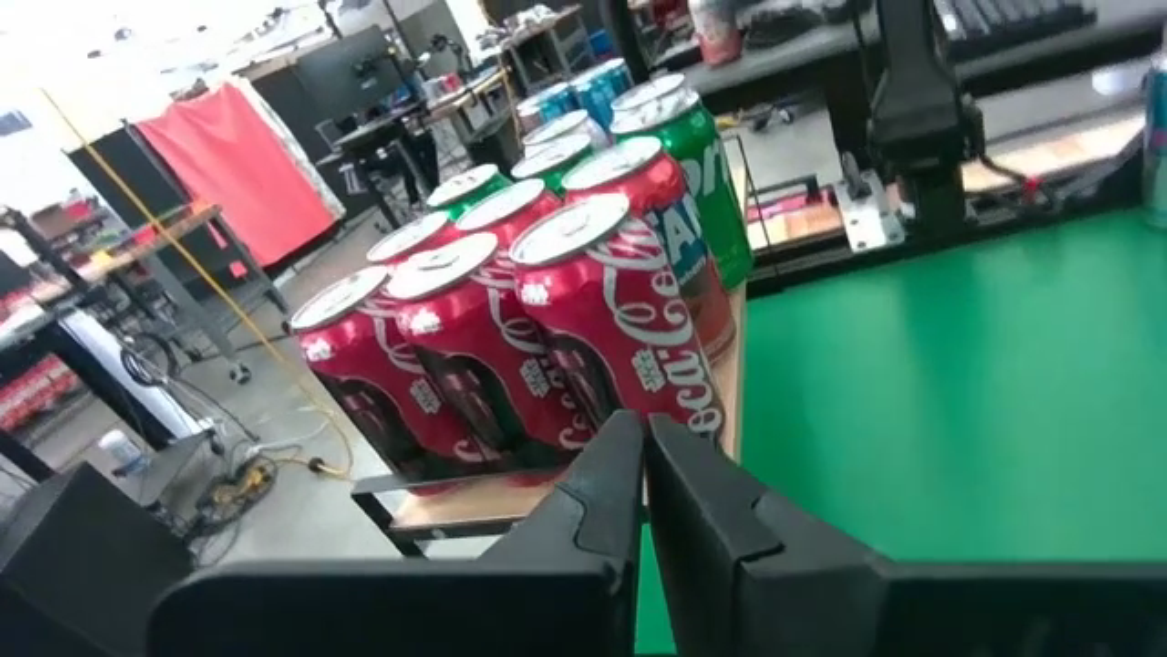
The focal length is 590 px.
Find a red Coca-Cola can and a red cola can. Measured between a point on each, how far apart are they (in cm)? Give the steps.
Red Coca-Cola can: at (358, 354), depth ≈ 28.0 cm
Red cola can: at (597, 283), depth ≈ 22.3 cm
Gap across the image ≈ 11.6 cm
Depth gap = 28.0 - 22.3 = 5.7 cm
Distance = sqrt(gap across the image^2 + depth gap^2) = sqrt(11.6^2 + 5.7^2) = 12.9 cm
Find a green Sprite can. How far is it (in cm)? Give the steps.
Location: (460, 185)
Edge pixels: (436, 209), (498, 170)
Span in pixels = sqrt((498 - 436)^2 + (209 - 170)^2) = 73 px
True span ≈ 4.8 cm
Depth = focal length * true span / span in pixels = 590 * 4.8 / 73 = 38.8 cm
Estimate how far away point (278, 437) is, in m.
2.90
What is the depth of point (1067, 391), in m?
0.40
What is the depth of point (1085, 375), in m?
0.40
